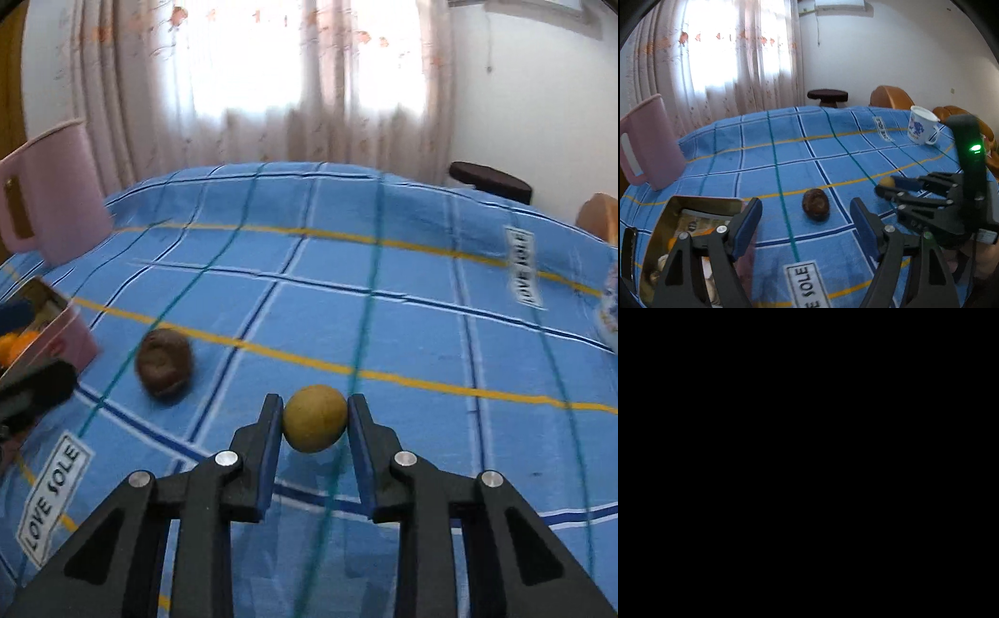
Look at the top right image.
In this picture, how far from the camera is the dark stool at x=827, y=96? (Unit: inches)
Maybe 71.8 inches.
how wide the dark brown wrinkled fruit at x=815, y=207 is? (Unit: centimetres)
3.5 centimetres, roughly.
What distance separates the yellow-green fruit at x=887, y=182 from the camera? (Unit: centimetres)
It's 17.8 centimetres away.
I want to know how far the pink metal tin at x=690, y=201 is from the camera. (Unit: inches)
It's 6.3 inches away.
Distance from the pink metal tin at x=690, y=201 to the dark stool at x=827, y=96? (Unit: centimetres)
About 198.0 centimetres, straight-line.
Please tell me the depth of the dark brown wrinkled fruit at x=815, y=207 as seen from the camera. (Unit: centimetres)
I'd estimate 17.0 centimetres.
